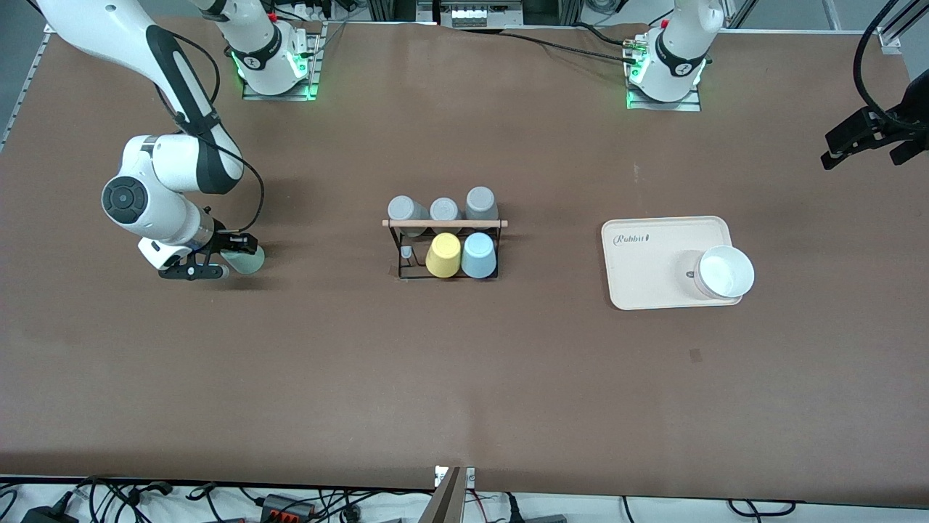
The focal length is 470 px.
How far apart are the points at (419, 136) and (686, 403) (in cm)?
89.1
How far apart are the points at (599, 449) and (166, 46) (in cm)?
104.0
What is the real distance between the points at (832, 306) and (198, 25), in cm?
179.4
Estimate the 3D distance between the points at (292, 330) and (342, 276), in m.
0.164
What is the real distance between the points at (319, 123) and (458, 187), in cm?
41.0
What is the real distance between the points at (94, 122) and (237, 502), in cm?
103.6
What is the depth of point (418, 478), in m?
0.966
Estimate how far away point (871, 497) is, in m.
0.958
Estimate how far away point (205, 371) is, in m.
1.036
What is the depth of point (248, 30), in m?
1.083
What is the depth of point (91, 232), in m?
1.146
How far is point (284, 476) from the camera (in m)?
0.967
